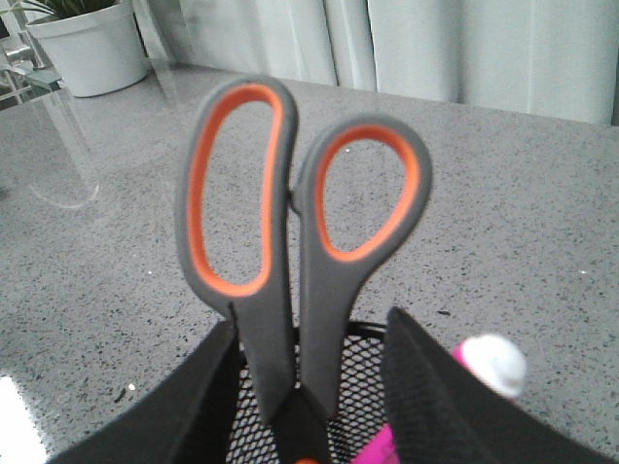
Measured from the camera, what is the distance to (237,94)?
10.5 cm

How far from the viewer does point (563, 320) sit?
0.254 meters

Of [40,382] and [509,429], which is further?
[40,382]

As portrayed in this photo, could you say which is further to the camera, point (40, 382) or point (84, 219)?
point (84, 219)

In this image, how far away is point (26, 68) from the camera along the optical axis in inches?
45.52

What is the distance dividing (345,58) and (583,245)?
42.3 cm

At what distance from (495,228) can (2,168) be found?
60.8 centimetres

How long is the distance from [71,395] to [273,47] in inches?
23.41

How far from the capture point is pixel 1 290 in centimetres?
37.8

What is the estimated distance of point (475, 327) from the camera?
0.261 metres

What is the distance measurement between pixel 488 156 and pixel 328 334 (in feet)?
1.182

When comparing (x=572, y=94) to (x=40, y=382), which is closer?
(x=40, y=382)

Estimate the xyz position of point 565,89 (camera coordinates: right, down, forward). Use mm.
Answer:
(236, -131, 438)

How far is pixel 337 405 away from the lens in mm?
109

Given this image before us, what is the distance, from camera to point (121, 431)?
0.070 meters

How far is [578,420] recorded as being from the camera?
208mm

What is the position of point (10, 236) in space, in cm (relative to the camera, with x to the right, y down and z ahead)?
(-28.1, 0.4, 45.5)
